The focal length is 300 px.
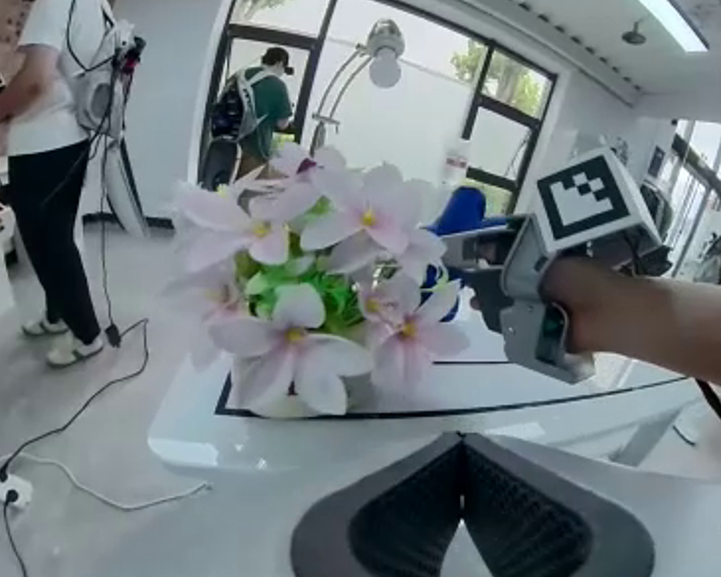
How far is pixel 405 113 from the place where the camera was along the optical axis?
284.3 cm

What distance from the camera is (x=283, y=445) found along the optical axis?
0.211 m

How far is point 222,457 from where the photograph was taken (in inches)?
7.79

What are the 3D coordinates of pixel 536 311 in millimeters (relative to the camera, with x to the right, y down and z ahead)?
(120, 16, 182)

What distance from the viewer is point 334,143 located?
2933mm

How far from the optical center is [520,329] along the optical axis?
19.3 centimetres

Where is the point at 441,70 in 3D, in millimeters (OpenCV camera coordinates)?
(703, -2304, 2645)

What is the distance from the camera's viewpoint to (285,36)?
2.444 metres

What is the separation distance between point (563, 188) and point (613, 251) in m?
0.065

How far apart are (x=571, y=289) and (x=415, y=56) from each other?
3.414 metres

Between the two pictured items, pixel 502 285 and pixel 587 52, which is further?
pixel 587 52

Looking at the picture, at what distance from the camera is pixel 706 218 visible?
124.65 inches

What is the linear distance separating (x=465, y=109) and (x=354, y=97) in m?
1.184

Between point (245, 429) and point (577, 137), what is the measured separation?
11.204 ft

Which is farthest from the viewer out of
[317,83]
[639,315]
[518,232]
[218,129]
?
[317,83]

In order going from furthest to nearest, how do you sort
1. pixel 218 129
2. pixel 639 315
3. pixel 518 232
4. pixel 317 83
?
pixel 317 83 → pixel 218 129 → pixel 518 232 → pixel 639 315

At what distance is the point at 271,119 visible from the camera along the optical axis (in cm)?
201.2

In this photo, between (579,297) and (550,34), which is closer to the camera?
(579,297)

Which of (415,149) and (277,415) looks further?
(415,149)

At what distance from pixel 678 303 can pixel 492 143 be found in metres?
3.589

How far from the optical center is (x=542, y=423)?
0.248 m

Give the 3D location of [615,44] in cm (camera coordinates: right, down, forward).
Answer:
(231.4, -255.4, 173.8)

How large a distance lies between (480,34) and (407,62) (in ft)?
2.859
